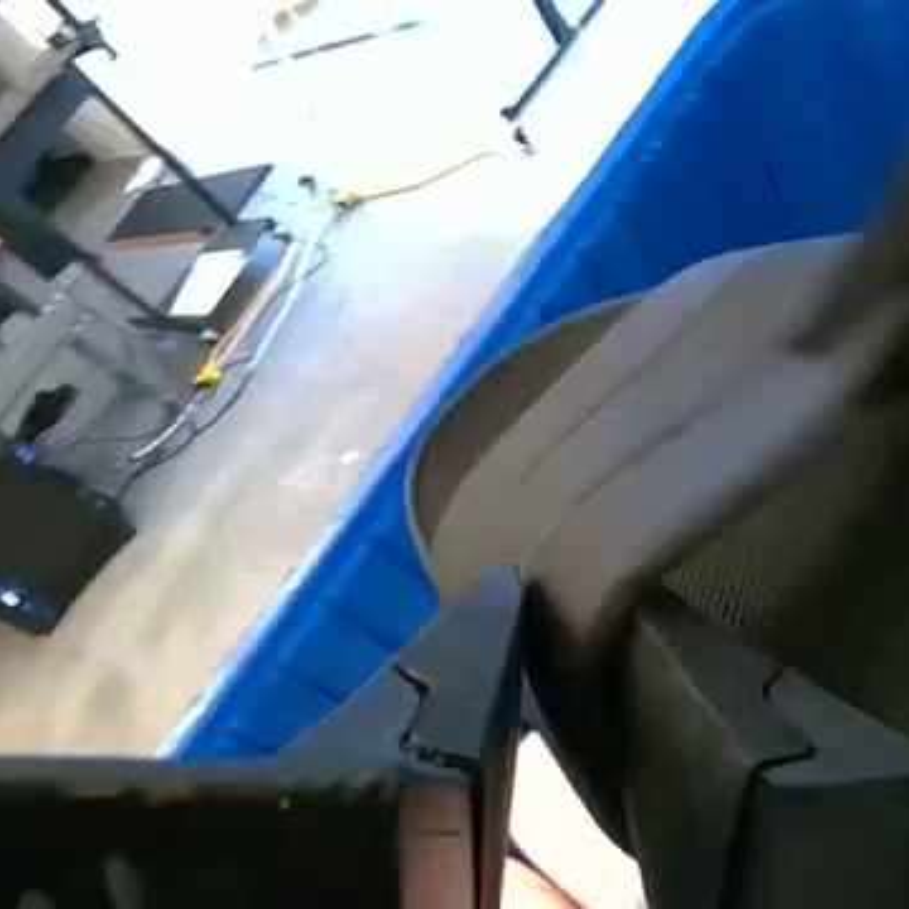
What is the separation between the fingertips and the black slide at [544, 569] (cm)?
~0.6 cm

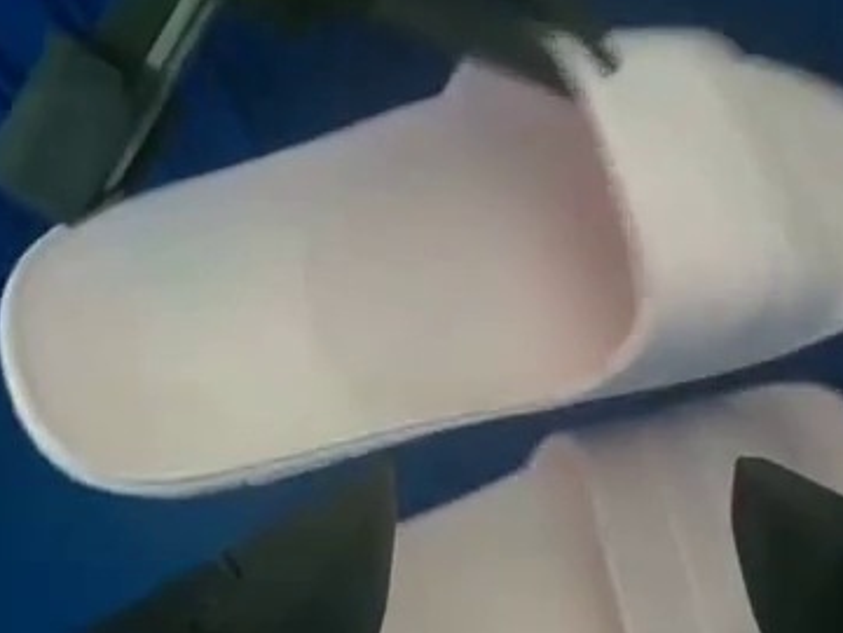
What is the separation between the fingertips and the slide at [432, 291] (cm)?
~10.5 cm

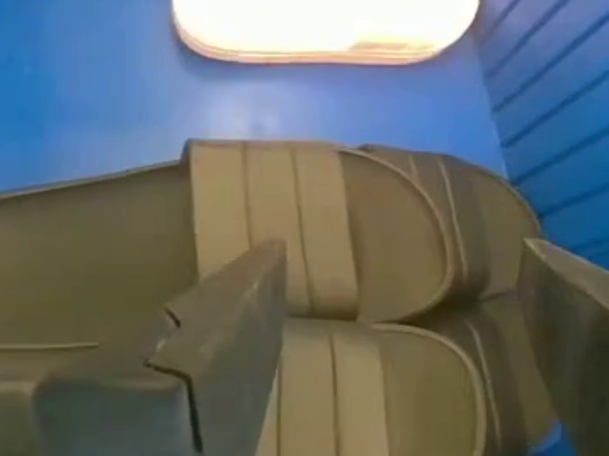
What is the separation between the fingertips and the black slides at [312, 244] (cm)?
~17.4 cm

